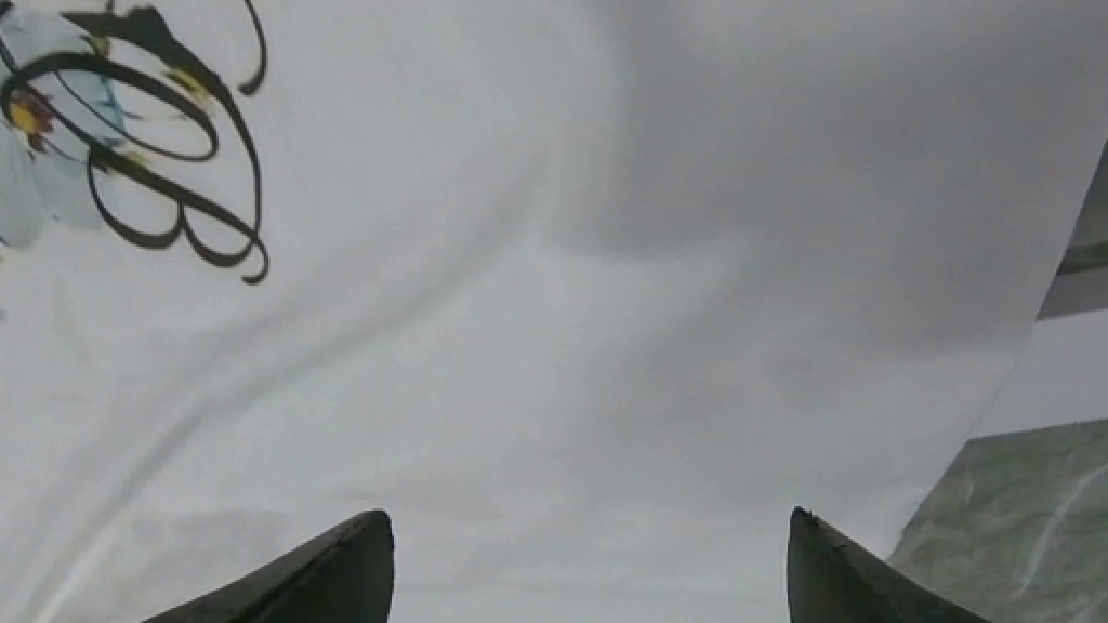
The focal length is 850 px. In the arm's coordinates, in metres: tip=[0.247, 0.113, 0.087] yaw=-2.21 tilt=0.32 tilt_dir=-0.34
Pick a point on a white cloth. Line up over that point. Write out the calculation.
White cloth: at (630, 236)
Spot straight below the gripper: (628, 343)
Error right in the picture ≈ 0.001 m
Error up in the picture ≈ 0.028 m
Picture right, in the arm's axes = (cos(yaw), sin(yaw)) = (cos(-2.21), sin(-2.21)) = (-0.597, -0.803)
Picture up, in the arm's axes = (-sin(yaw), cos(yaw)) = (0.803, -0.597)
Move = error right × picture right + error up × picture up = 0.001 × (-0.597, -0.803) + 0.028 × (0.803, -0.597) = (0.022, -0.018) m
New position = tip + move = (0.247, 0.113) + (0.022, -0.018) = (0.269, 0.095) m
Distance to move = √(0.022² + (-0.018)²) = 0.028 m
Lined up to begin with (within 0.02 m)? 0.028 ≥ 0.02, so no
